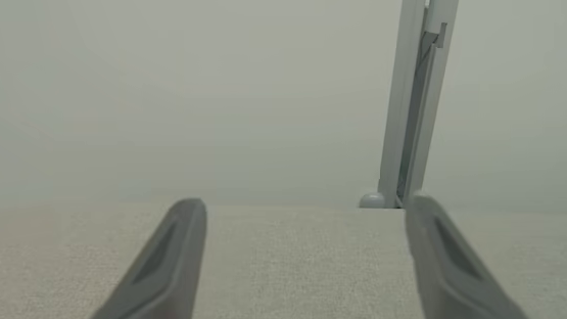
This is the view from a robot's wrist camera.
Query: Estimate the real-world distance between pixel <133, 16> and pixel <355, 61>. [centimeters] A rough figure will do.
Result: About 31 centimeters apart.
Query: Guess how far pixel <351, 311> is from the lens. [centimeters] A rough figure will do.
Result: Close to 34 centimeters.
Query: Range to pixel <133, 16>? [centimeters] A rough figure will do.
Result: Maybe 70 centimeters.
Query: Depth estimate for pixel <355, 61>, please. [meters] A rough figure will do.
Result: About 0.71 meters.
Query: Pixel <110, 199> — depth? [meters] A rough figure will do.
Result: 0.82 meters, roughly.
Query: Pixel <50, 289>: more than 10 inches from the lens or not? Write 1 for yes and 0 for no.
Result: 1
